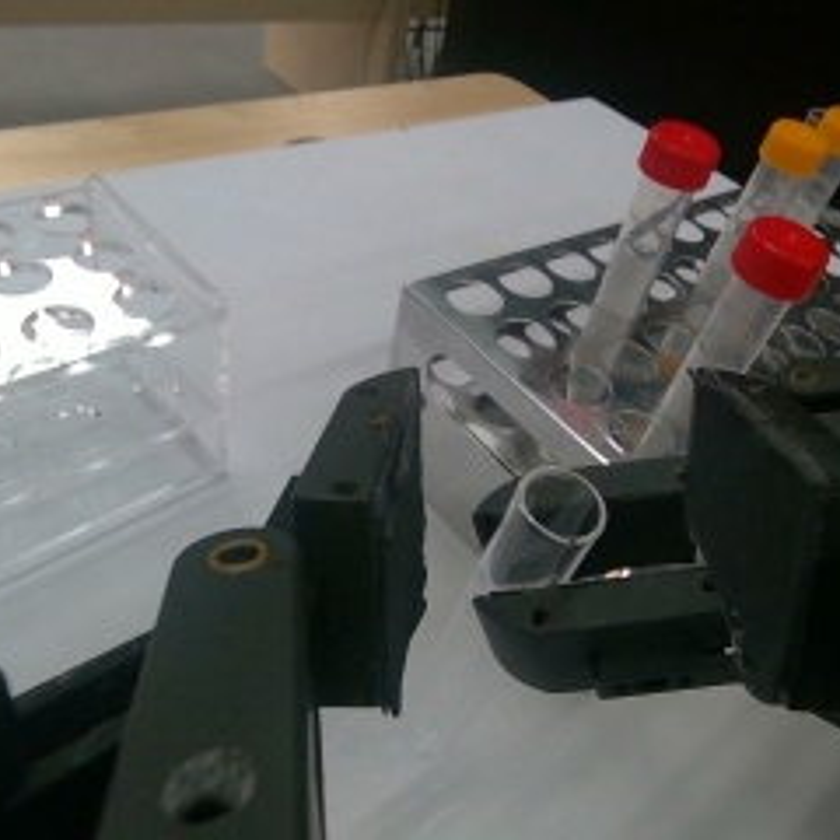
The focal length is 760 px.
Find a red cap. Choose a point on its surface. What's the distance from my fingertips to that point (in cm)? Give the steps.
Where the fingertips would meet: at (543, 470), depth ≈ 11.4 cm
Red cap: at (684, 152), depth ≈ 21.0 cm
Forward = object depth - fingertip depth = 21.0 - 11.4 = 9.6 cm
Right of the fingertips ≈ 4.7 cm
Down from the fingertips ≈ -8.2 cm
Straight-line distance = sqrt(forward^2 + right^2 + down^2) = sqrt(9.6^2 + 4.7^2 + (-8.2)^2) = 13.5 cm
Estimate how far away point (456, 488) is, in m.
0.259
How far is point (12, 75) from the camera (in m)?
1.893
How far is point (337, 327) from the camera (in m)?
0.337
